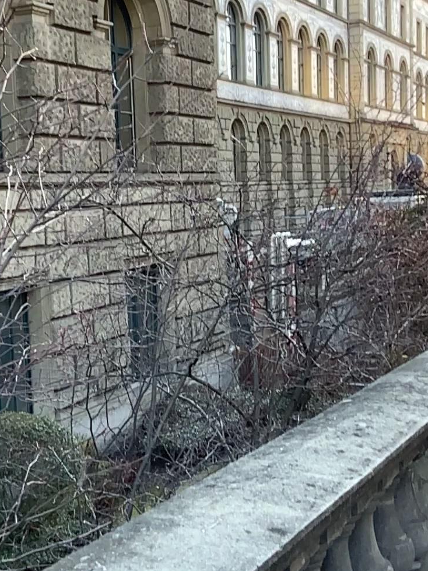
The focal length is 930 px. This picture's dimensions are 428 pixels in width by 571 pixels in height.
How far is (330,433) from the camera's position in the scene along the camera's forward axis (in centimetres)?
263

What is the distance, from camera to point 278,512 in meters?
1.96

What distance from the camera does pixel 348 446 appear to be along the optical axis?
8.21 ft

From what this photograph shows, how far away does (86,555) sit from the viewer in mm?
1696

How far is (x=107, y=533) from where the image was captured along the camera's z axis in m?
1.85

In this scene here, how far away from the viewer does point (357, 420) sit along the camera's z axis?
9.01 ft
